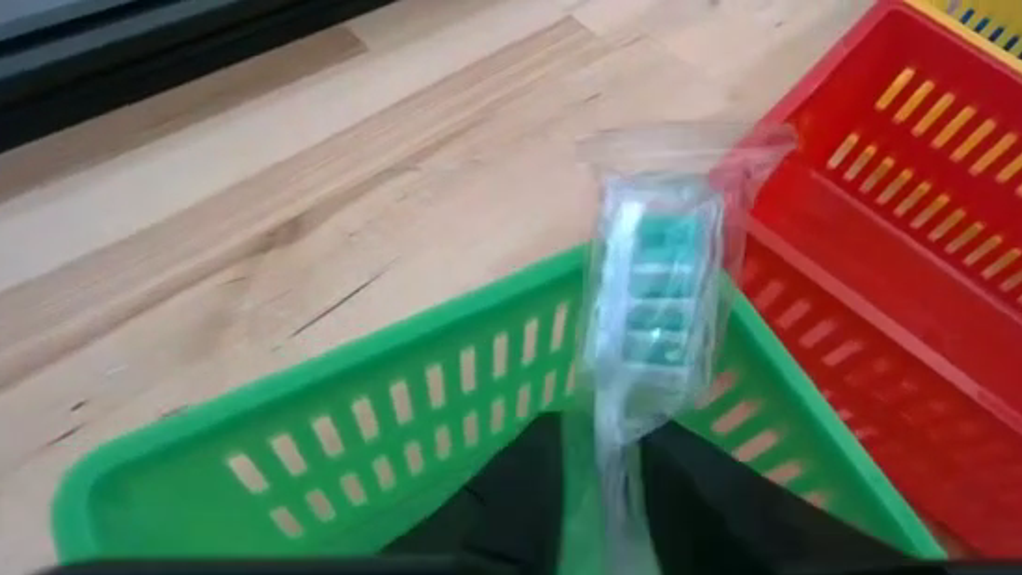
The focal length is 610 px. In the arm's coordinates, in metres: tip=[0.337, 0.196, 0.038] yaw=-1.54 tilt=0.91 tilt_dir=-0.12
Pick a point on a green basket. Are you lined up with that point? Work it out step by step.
Green basket: at (416, 447)
Going straight down, the gripper lands at: (606, 445)
Error right in the image ≈ -0.035 m
Error up in the image ≈ 0.006 m
Image right, in the arm's axes = (cos(yaw), sin(yaw)) = (cos(-1.54), sin(-1.54)) = (0.031, -1.000)
Image up, in the arm's axes = (-sin(yaw), cos(yaw)) = (1.000, 0.031)
Move = error right × image right + error up × image up = -0.035 × (0.031, -1.000) + 0.006 × (1.000, 0.031) = (0.005, 0.035) m
New position = tip + move = (0.337, 0.196) + (0.005, 0.035) = (0.342, 0.231) m
Distance to move = √(0.005² + 0.035²) = 0.035 m
Lined up (within 0.02 m)? 0.035 ≥ 0.02, so no
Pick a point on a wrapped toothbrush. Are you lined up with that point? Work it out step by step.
Wrapped toothbrush: at (648, 296)
Going straight down, the gripper lands at: (606, 445)
Error right in the image ≈ 0.003 m
Error up in the image ≈ 0.018 m
Image right, in the arm's axes = (cos(yaw), sin(yaw)) = (cos(-1.54), sin(-1.54)) = (0.031, -1.000)
Image up, in the arm's axes = (-sin(yaw), cos(yaw)) = (1.000, 0.031)
Move = error right × image right + error up × image up = 0.003 × (0.031, -1.000) + 0.018 × (1.000, 0.031) = (0.018, -0.002) m
New position = tip + move = (0.337, 0.196) + (0.018, -0.002) = (0.355, 0.194) m
Distance to move = √(0.018² + (-0.002)²) = 0.018 m
Lined up (within 0.02 m)? 0.018 < 0.02, so yes
